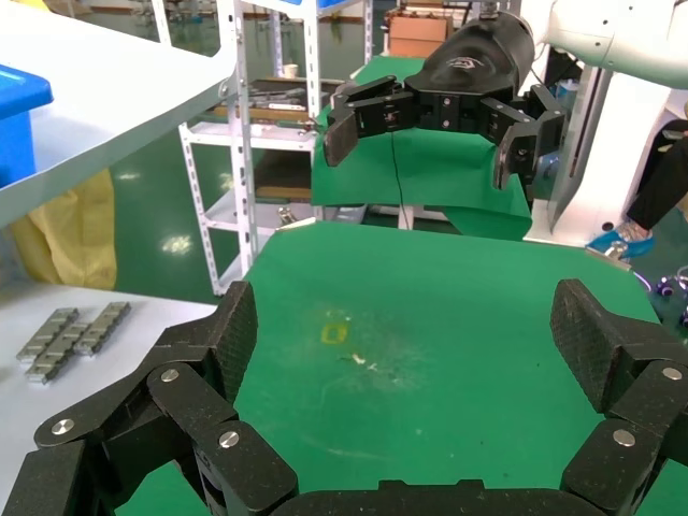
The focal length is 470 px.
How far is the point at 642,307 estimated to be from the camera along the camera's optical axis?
64.9cm

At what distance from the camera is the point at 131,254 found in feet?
6.659

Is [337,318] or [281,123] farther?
[281,123]

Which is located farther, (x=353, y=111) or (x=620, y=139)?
(x=620, y=139)

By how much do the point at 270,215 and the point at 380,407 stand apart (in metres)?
1.346

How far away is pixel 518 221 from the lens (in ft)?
4.310

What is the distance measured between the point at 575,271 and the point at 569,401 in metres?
0.289

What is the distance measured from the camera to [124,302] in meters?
0.782

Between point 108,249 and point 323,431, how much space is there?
1.978ft

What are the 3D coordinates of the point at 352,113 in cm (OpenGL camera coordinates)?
(0.6, 10.2, -33.0)

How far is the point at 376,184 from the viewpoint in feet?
4.463

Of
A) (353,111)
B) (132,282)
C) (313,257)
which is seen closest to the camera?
(353,111)

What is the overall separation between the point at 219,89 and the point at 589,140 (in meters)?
1.523

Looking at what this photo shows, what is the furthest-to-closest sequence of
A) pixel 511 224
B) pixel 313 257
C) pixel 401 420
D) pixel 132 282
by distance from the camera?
1. pixel 132 282
2. pixel 511 224
3. pixel 313 257
4. pixel 401 420

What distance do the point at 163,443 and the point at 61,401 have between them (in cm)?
62.7

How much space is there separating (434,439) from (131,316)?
53.7 cm

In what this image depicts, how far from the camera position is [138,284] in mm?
1863

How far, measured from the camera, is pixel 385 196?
4.505ft

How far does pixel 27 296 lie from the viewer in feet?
2.609

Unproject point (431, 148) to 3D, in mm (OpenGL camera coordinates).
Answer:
(242, 300, -1278)

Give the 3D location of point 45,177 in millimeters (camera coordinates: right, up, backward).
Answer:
(-203, 55, -329)

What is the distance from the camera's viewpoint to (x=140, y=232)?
2.172 metres

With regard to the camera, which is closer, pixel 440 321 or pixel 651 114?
pixel 440 321
